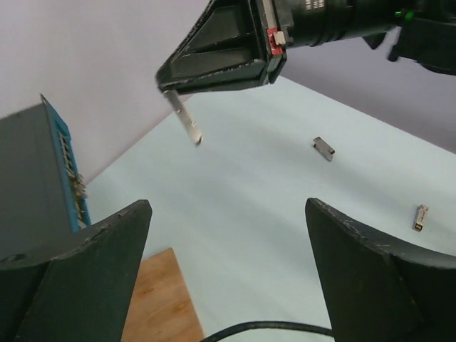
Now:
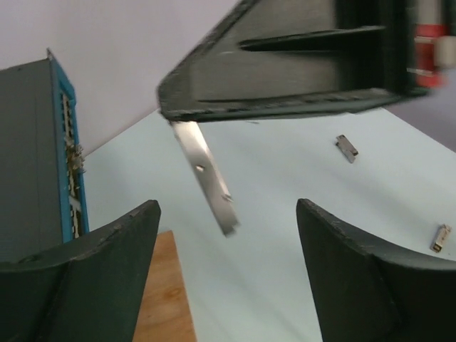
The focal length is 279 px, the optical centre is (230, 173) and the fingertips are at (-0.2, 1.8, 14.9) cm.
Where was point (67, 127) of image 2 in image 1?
[66, 160]
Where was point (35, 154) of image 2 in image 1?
[43, 186]
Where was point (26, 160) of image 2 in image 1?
[35, 192]
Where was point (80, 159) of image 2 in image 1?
[81, 186]
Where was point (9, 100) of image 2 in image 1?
[13, 143]
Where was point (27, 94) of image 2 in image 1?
[28, 135]
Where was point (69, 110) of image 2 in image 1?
[66, 145]
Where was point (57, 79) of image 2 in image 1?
[52, 119]
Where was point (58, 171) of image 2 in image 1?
[64, 198]
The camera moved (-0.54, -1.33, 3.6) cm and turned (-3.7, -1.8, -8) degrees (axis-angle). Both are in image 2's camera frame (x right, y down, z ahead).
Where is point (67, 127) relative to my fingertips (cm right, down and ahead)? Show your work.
Match in image 1: (66, 160)
Lens distortion: small
With the camera's turn undone = (66, 160) rotated by (3.7, 1.8, 8) degrees = (81, 120)
Shift in x = 81 - 67 = 14 px
Pixels from centre = 81 - 230 = -149 px
Depth = (focal length × move right - pixels from centre × move ahead) / shift = (279 × (-0.54) - (-149) × 3.6) / 14 = (-150.66 - (-536.4)) / 14 = 385.74 / 14 = 27.6 cm
Right of the camera = (x - centre x) × depth / focal length = (67 - 230) × 27.6 / 279 = -16.1 cm
Down from the camera = (y - centre y) × depth / focal length = (127 - 173) × 27.6 / 279 = -4.6 cm
Offset = (right, down, depth) - fingertips = (-16.1, -4.6, 27.6) - (-0.2, 1.8, 14.9) = (-15.9, -6.4, 12.7) cm
Between the fingers? no
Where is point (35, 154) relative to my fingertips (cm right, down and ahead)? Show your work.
Match in image 1: (43, 186)
Lens distortion: small
With the camera's turn undone = (43, 186) rotated by (3.7, 1.8, 8) degrees = (56, 143)
Shift in x = 56 - 35 = 21 px
Pixels from centre = 56 - 230 = -174 px
Depth = (focal length × move right - pixels from centre × move ahead) / shift = (279 × (-0.54) - (-174) × 3.6) / 21 = (-150.66 - (-626.4)) / 21 = 475.74 / 21 = 22.7 cm
Right of the camera = (x - centre x) × depth / focal length = (35 - 230) × 22.7 / 279 = -15.9 cm
Down from the camera = (y - centre y) × depth / focal length = (154 - 173) × 22.7 / 279 = -1.5 cm
Offset = (right, down, depth) - fingertips = (-15.9, -1.5, 22.7) - (-0.2, 1.8, 14.9) = (-15.7, -3.3, 7.8) cm
Between the fingers? no
